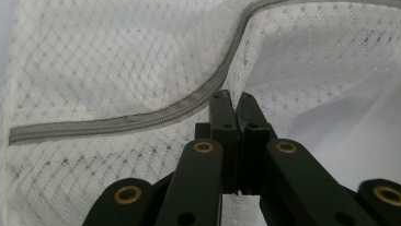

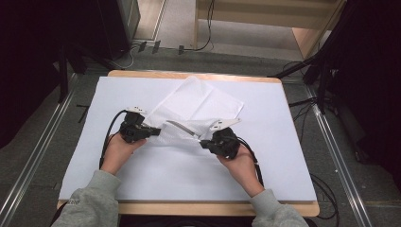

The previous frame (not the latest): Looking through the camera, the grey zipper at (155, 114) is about 15.0 centimetres away.
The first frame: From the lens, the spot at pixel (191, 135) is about 13.8 centimetres away.
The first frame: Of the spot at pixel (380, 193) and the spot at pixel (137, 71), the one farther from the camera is the spot at pixel (137, 71).
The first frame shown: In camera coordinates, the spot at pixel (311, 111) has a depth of 17.4 centimetres.
